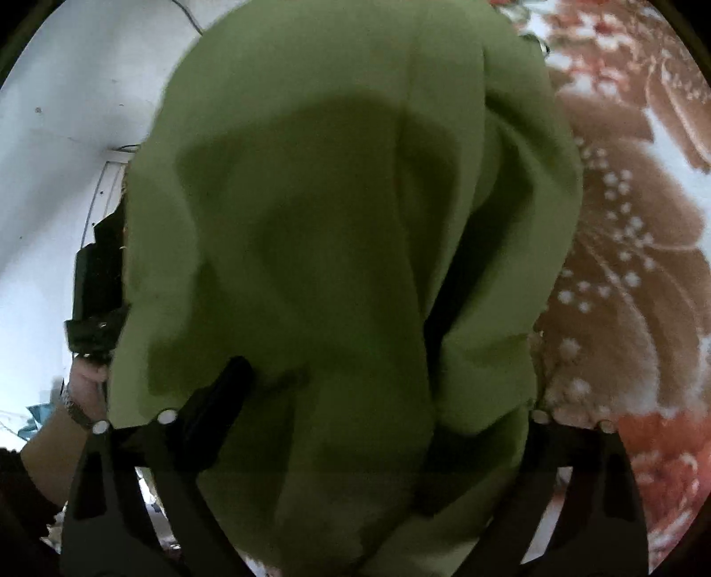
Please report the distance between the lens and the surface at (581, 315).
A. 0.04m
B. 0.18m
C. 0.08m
C
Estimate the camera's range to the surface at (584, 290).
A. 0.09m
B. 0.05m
A
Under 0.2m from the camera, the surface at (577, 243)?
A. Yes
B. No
A
